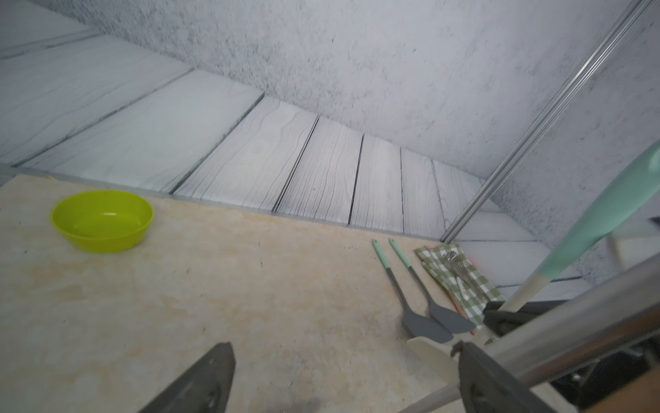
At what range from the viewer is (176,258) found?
39.5 centimetres

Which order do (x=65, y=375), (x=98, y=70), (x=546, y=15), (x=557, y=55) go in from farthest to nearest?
(x=557, y=55), (x=546, y=15), (x=98, y=70), (x=65, y=375)

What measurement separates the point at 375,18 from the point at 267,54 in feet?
0.708

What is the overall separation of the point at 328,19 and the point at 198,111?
0.946 ft

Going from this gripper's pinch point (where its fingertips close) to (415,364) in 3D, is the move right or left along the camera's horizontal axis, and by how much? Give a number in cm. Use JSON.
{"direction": "right", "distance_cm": 14.7}

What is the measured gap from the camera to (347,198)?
25.67 inches

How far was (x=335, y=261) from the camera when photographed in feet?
1.810

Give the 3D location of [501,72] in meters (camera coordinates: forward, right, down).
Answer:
(0.578, 0.409, -0.345)

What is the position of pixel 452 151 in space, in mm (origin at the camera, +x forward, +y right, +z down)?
(693, 343, -188)

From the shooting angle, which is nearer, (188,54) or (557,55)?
(188,54)

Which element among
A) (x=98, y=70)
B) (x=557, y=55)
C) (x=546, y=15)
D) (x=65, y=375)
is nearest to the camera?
(x=65, y=375)

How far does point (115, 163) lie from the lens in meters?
0.418

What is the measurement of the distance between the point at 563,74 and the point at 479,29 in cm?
32.3

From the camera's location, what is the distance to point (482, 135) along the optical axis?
2.246ft

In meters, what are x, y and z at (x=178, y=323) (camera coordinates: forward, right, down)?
(0.327, -0.227, 0.139)

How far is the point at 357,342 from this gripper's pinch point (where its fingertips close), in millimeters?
366

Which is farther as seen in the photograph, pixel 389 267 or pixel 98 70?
pixel 389 267

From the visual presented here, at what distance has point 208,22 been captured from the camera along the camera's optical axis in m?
0.375

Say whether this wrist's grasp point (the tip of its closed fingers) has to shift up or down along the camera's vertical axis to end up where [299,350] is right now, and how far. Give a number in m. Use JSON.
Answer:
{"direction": "down", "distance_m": 0.146}

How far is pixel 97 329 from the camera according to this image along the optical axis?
286mm

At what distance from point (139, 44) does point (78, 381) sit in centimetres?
44.7

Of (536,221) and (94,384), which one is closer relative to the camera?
(94,384)

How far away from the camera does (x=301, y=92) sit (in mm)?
488

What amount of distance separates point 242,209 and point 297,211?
5.41 inches

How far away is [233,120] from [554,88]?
0.852m

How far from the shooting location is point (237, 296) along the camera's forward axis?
0.390 m

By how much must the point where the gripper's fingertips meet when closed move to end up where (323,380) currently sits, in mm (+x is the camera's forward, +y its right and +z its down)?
(257, -23, 180)
